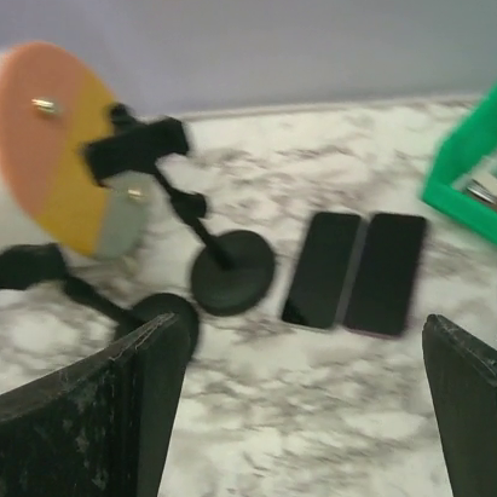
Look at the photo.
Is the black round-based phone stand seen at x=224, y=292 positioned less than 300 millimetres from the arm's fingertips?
No
